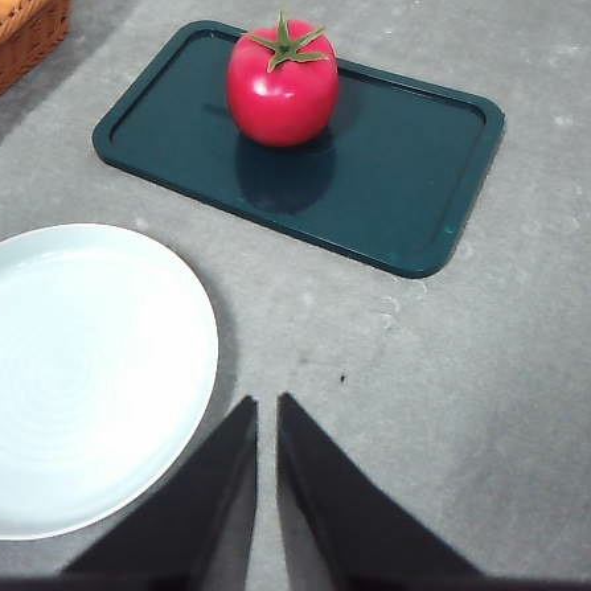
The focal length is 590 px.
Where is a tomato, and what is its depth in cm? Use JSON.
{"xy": [282, 87], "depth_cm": 37.7}
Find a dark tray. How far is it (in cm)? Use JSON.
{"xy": [381, 191], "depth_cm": 40.3}
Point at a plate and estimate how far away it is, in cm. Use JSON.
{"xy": [49, 378], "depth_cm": 34.1}
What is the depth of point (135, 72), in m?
0.484
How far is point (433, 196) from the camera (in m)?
0.398
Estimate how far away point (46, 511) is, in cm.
30.0
